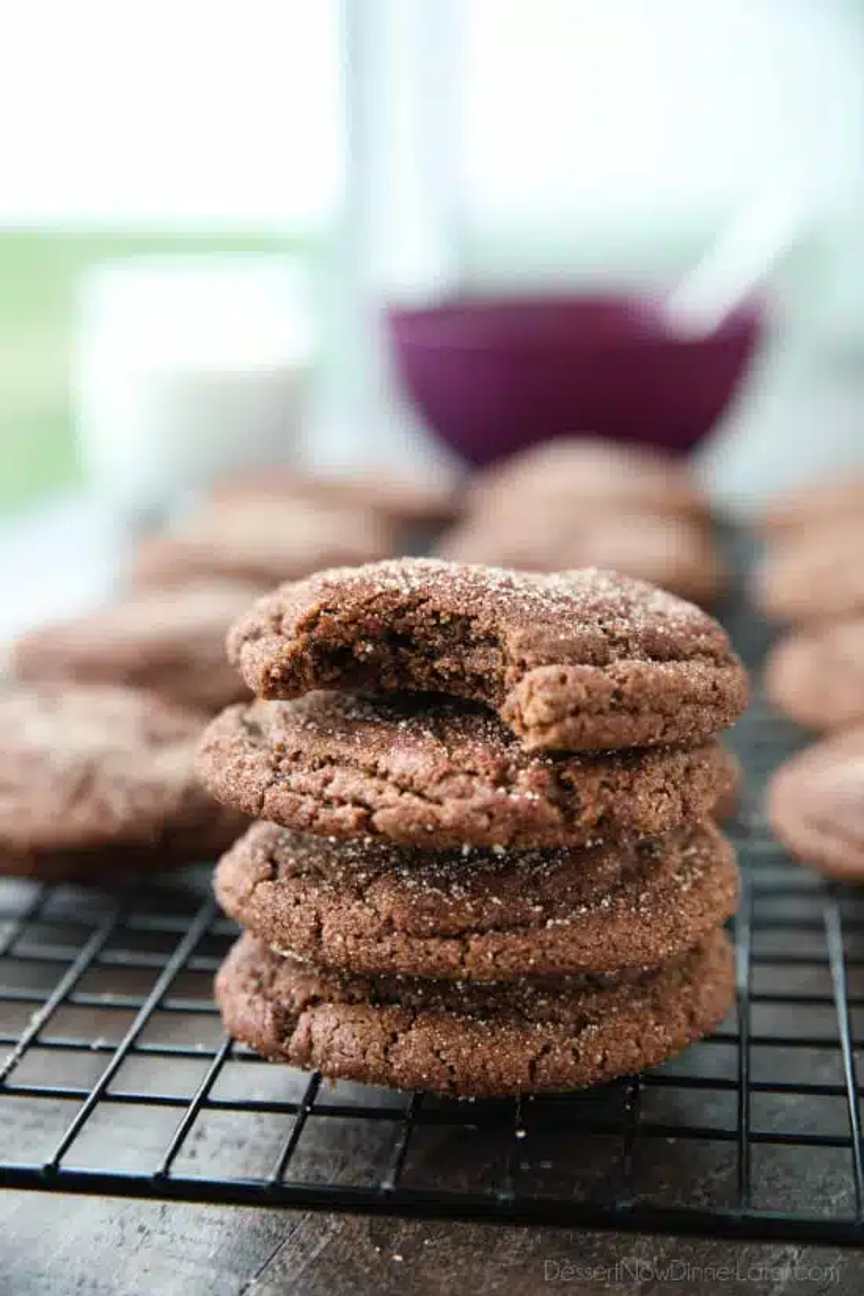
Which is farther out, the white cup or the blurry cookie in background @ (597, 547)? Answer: the white cup
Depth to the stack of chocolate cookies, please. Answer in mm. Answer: 371 millimeters
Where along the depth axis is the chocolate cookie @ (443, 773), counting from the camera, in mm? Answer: 376 millimeters
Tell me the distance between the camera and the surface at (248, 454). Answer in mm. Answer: 759 millimeters
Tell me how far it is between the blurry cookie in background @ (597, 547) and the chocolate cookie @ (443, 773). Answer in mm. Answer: 245 millimeters
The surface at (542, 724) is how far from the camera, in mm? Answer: 371 millimeters
